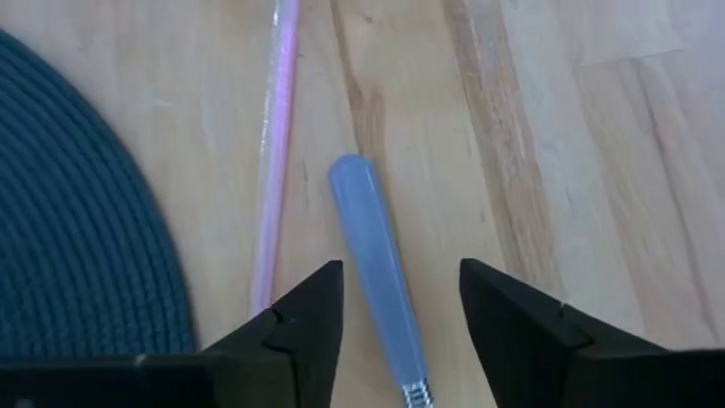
[INFO] jaws-to-thin pink plastic straw translation: Left by 0.044 metres, then up by 0.052 metres, then forward by 0.056 metres
[INFO] fingertip line-up move for the pale blue handle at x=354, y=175: Left by 0.015 metres, then up by 0.020 metres
[INFO] forward gap from the jaw tips along the approach axis to the pale blue handle: 0.038 metres
